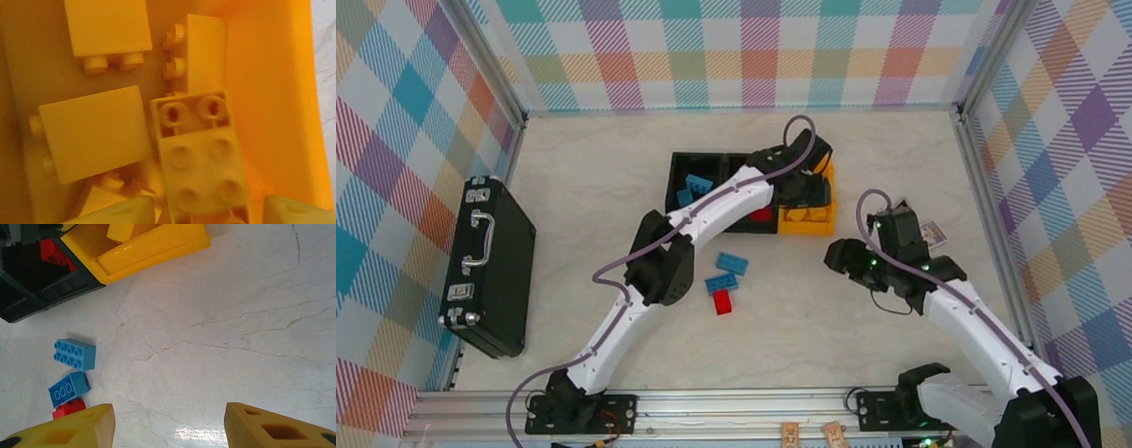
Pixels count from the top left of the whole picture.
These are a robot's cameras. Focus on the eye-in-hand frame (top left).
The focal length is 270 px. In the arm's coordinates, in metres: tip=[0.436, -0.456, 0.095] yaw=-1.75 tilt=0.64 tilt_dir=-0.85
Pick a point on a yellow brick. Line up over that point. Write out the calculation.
Yellow brick: pixel (102, 198)
Spot straight below the gripper: (194, 199)
Gap right in the picture ≈ -0.033 m
Gap up in the picture ≈ -0.001 m
Picture right, in the arm's axes = (cos(yaw), sin(yaw)) = (cos(-1.75), sin(-1.75)) = (-0.178, -0.984)
Picture up, in the arm's axes = (-sin(yaw), cos(yaw)) = (0.984, -0.178)
Move = gap right × picture right + gap up × picture up = -0.033 × (-0.178, -0.984) + (-0.001) × (0.984, -0.178) = (0.005, 0.033) m
New position = tip + move = (0.436, -0.456) + (0.005, 0.033) = (0.441, -0.423) m
Length of the move = √(0.005² + 0.033²) = 0.033 m
Already lined up (within 0.02 m)? 0.033 ≥ 0.02, so no
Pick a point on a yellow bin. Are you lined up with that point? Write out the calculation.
Yellow bin: pixel (281, 81)
Spot straight below the gripper: (194, 199)
Gap right in the picture ≈ 0.027 m
Gap up in the picture ≈ 0.046 m
Picture right, in the arm's axes = (cos(yaw), sin(yaw)) = (cos(-1.75), sin(-1.75)) = (-0.178, -0.984)
Picture up, in the arm's axes = (-sin(yaw), cos(yaw)) = (0.984, -0.178)
Move = gap right × picture right + gap up × picture up = 0.027 × (-0.178, -0.984) + 0.046 × (0.984, -0.178) = (0.040, -0.035) m
New position = tip + move = (0.436, -0.456) + (0.040, -0.035) = (0.476, -0.491) m
Length of the move = √(0.040² + (-0.035)²) = 0.053 m
Lined up (within 0.02 m)? 0.053 ≥ 0.02, so no
